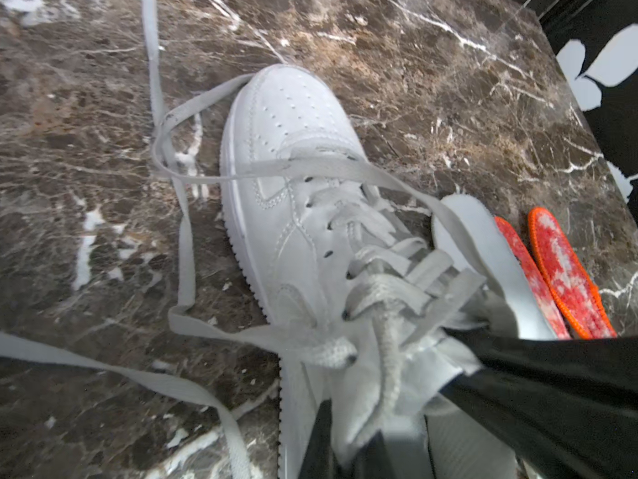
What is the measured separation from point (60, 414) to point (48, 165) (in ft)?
0.369

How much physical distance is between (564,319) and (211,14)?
403 mm

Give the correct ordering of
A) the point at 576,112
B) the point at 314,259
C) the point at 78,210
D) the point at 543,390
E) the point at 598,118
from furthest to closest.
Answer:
the point at 598,118 → the point at 576,112 → the point at 78,210 → the point at 314,259 → the point at 543,390

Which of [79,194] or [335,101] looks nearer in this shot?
[79,194]

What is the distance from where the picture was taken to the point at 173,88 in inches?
8.19

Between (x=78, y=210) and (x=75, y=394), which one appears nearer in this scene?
(x=75, y=394)

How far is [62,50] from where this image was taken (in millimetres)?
188

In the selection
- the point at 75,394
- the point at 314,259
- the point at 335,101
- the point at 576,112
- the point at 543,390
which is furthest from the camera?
the point at 576,112

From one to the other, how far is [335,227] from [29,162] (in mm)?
160

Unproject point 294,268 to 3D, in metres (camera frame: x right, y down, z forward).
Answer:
(-0.010, 0.011, 0.129)

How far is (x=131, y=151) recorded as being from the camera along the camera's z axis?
185 mm

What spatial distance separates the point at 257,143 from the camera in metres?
0.162

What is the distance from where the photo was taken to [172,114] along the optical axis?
0.202 m

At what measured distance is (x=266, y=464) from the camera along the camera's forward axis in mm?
161

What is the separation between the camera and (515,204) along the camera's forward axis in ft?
1.089

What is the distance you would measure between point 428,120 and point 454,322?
0.262 meters

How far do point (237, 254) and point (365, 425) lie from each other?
4.95 inches

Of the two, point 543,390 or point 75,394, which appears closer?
point 543,390

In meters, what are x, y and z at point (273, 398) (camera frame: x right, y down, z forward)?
(-0.024, 0.082, 0.173)

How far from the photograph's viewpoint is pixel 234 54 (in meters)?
0.237

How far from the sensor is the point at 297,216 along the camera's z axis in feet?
0.440

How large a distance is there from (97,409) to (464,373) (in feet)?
0.508

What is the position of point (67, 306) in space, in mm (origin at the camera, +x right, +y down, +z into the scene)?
(-116, 29, 151)
